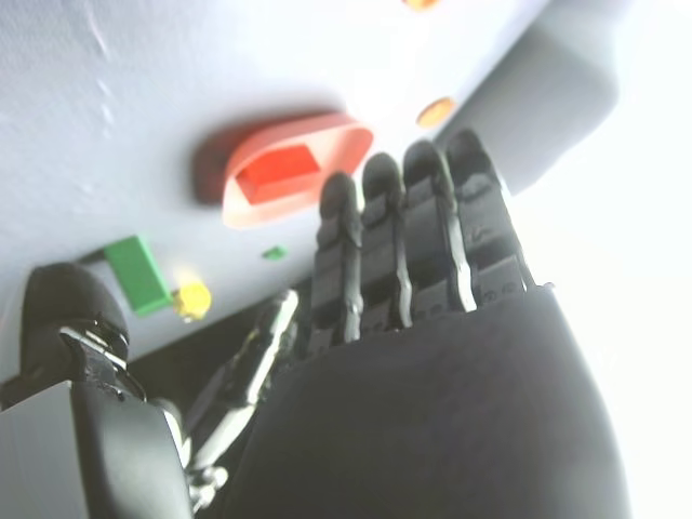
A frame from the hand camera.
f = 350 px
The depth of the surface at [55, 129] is 6 inches.
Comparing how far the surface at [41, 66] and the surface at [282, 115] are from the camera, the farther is the surface at [282, 115].
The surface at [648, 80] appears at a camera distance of 11 inches.
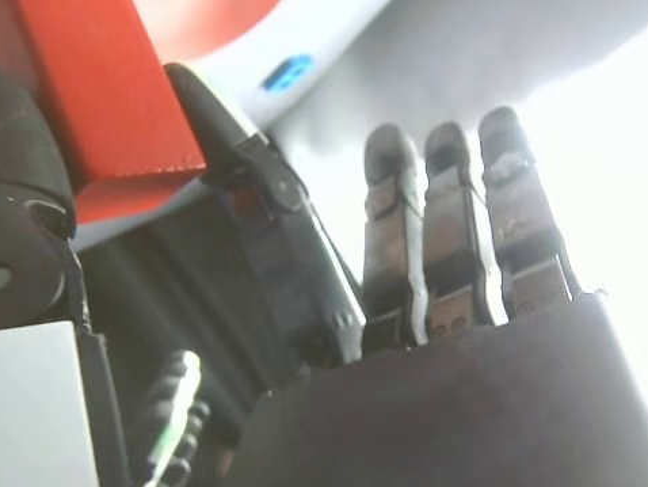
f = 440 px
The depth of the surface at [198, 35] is 9 inches.
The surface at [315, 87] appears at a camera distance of 18 inches.
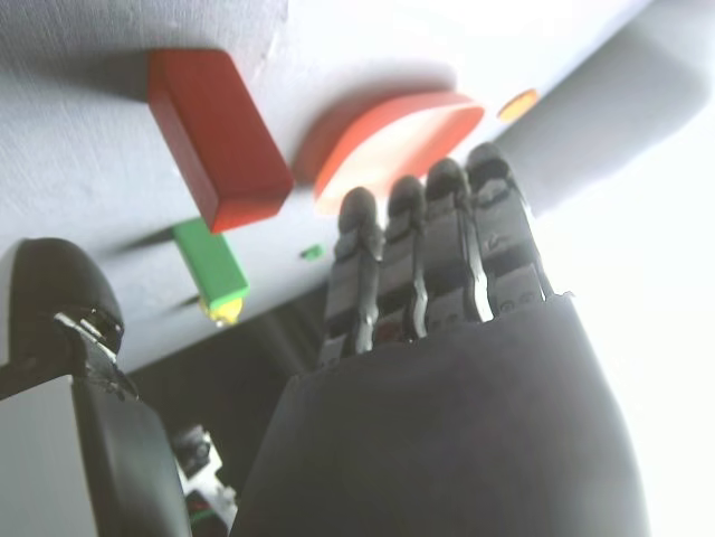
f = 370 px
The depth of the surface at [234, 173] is 5 inches.
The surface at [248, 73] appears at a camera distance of 6 inches.
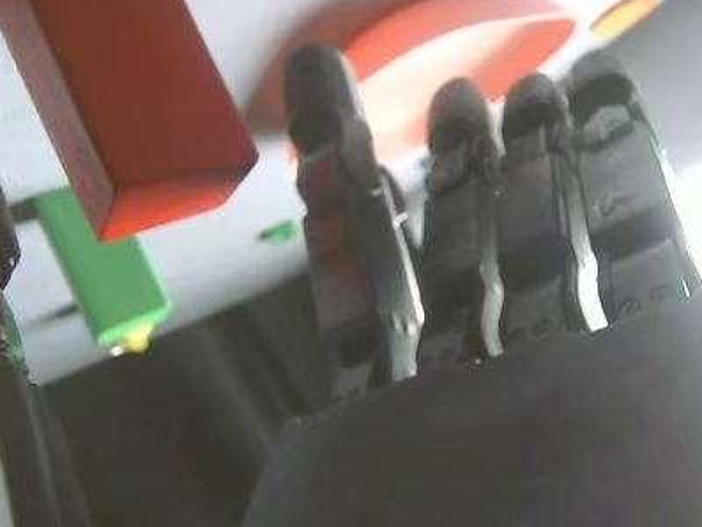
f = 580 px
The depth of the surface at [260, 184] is 14 inches.
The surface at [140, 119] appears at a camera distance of 4 inches.
